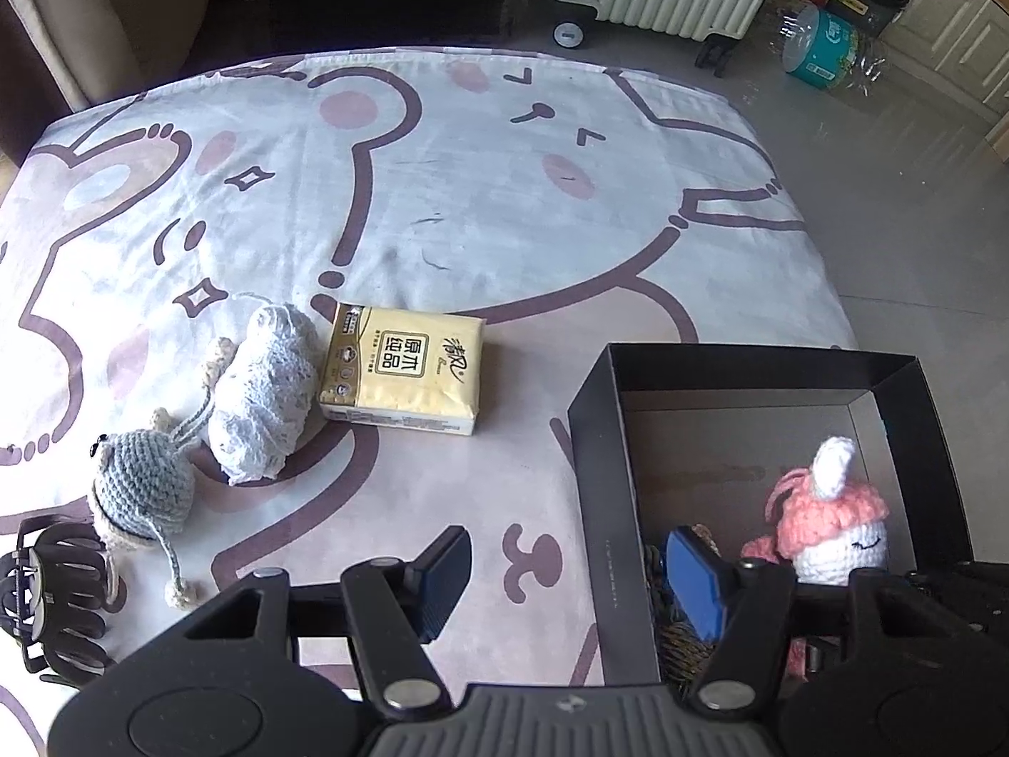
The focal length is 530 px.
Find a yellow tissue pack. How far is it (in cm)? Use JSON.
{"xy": [406, 368], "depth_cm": 23.2}
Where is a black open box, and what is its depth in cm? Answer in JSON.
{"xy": [607, 465], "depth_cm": 21.6}
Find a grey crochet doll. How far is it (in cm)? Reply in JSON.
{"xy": [143, 486], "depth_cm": 16.6}
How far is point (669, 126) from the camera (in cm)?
39.9
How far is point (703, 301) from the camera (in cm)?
32.5
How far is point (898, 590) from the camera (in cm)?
8.1
